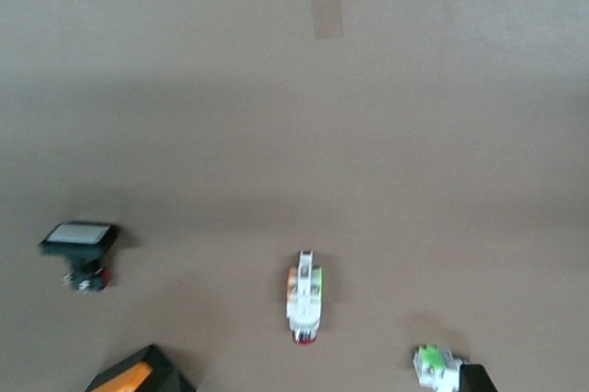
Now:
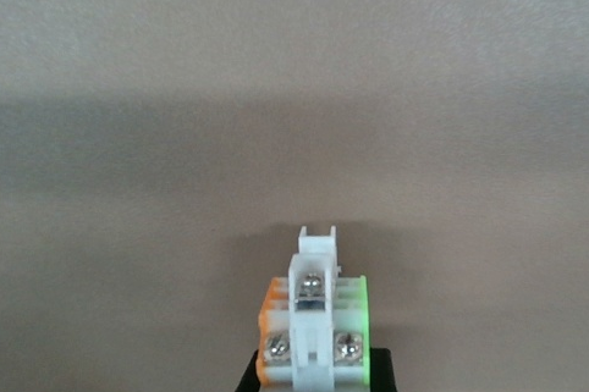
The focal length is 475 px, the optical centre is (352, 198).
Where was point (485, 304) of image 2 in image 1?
[371, 277]
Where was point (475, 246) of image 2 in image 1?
[366, 254]
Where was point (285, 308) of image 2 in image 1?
[295, 274]
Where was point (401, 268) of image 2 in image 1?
[338, 262]
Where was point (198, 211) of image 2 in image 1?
[264, 239]
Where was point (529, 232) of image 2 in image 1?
[386, 250]
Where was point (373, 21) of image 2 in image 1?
[328, 178]
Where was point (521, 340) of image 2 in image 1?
[385, 291]
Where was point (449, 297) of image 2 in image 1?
[356, 273]
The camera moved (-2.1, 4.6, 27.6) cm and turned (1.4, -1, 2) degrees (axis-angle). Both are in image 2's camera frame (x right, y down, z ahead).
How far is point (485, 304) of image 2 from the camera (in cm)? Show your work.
Match in image 1: (371, 277)
Lens distortion: small
Corrected for the turn = (371, 277) rotated by (-1.4, 1, -2) degrees = (382, 288)
Parallax in x = 382 - 485 = -103 px
Pixels from centre = 382 - 352 = 30 px
Depth = (focal length · move right - pixels from centre · move ahead) / parallax = (475 · (-2.1) - 30 · 27.6) / (-103) = (-997.5 - 828) / (-103) = -1825.5 / (-103) = 17.7 cm
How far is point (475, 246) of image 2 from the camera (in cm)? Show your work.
Match in image 1: (366, 254)
Lens distortion: small
Corrected for the turn = (366, 254) rotated by (-1.4, 1, -2) degrees = (377, 265)
Parallax in x = 377 - 475 = -98 px
Pixels from centre = 377 - 352 = 25 px
Depth = (focal length · move right - pixels from centre · move ahead) / parallax = (475 · (-2.1) - 25 · 27.6) / (-98) = (-997.5 - 690) / (-98) = -1687.5 / (-98) = 17.2 cm
